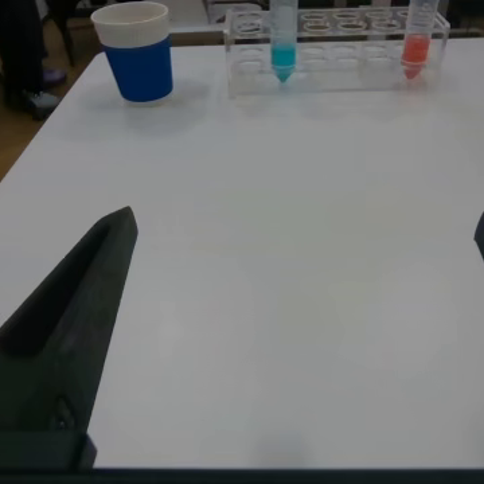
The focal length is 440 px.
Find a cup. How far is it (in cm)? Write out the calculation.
Position in the image: (132, 24)
Opposite edges: (107, 54), (170, 50)
Size in pixels = √((170 − 107)² + (54 − 50)²) = 63 px
Real size ≈ 6.3 cm
Distance from the camera = focal length × real size / size in pixels = 440 × 6.3 / 63 = 44.0 cm
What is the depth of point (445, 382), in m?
0.239
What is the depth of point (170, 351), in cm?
25.8
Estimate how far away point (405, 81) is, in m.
0.508
